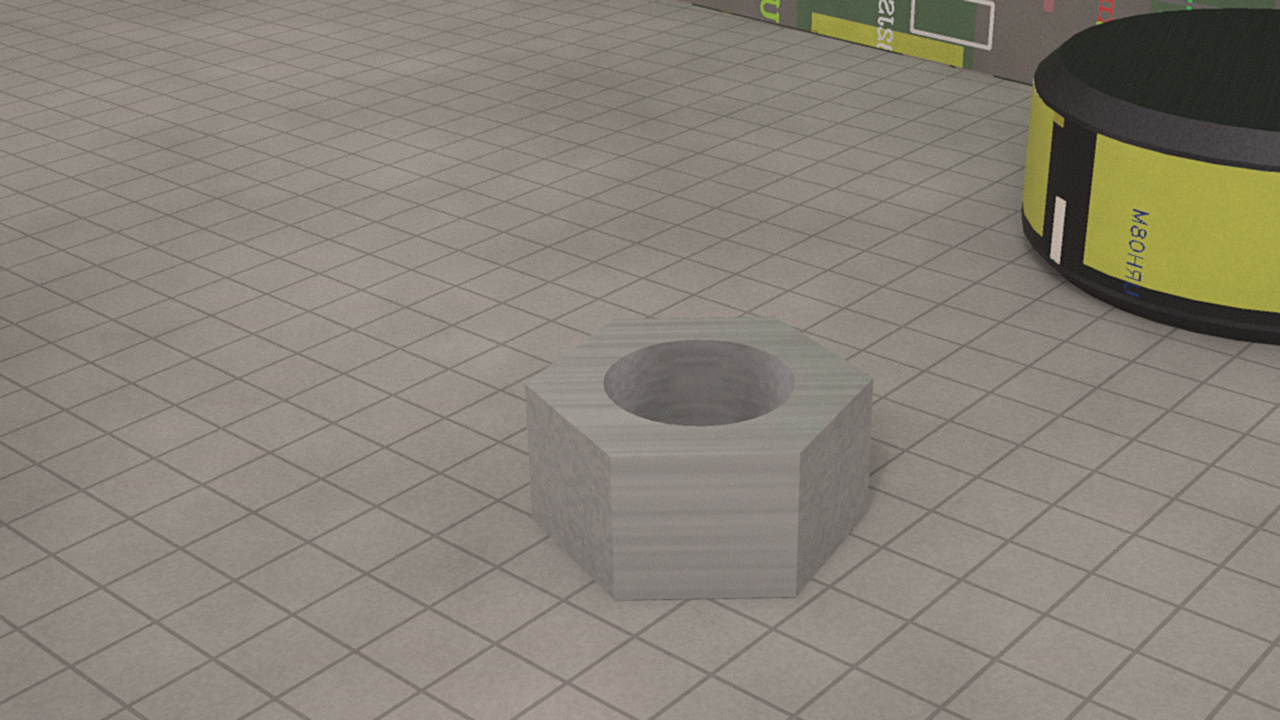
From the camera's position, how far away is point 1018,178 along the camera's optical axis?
0.34m

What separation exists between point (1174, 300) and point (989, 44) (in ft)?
0.48

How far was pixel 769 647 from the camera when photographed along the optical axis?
0.636 ft

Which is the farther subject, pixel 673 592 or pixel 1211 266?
pixel 1211 266

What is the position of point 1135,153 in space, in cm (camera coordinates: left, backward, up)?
(-7.8, -26.1, 3.2)

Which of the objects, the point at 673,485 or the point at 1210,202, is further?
the point at 1210,202

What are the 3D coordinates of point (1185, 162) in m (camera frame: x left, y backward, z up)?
(-0.084, -0.255, 0.030)

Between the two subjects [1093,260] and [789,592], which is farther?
[1093,260]

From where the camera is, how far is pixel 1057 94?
0.28 meters

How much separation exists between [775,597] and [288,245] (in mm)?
144

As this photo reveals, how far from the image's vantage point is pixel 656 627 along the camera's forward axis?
198mm

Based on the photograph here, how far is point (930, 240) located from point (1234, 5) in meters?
0.10

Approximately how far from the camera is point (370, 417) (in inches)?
9.73

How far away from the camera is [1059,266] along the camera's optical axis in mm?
282

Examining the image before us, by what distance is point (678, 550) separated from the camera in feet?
0.65

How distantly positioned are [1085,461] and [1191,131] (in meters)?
0.06

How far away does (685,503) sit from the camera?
0.645ft
